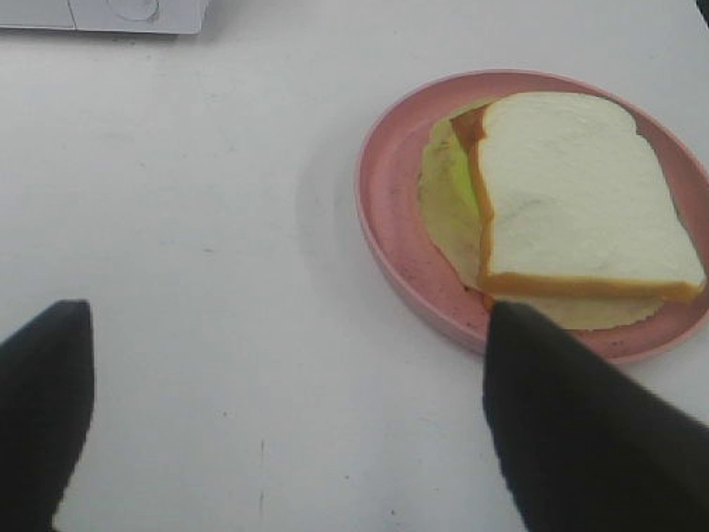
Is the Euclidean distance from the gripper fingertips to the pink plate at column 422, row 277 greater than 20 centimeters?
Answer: yep
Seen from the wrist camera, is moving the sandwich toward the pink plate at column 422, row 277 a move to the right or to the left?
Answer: left
